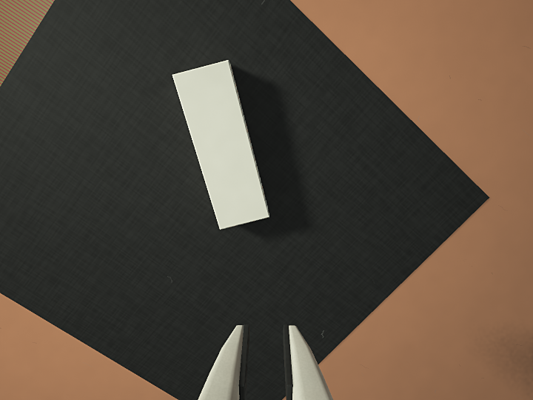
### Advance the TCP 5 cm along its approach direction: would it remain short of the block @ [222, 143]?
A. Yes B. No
A.

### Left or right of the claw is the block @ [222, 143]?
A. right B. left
B.

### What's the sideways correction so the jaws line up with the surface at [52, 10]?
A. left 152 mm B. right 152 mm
A.

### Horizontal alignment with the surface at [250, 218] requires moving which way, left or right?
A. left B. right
A.

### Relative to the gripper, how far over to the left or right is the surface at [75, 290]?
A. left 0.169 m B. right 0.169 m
A.

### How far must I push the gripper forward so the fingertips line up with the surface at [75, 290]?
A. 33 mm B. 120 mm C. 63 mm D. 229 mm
B.

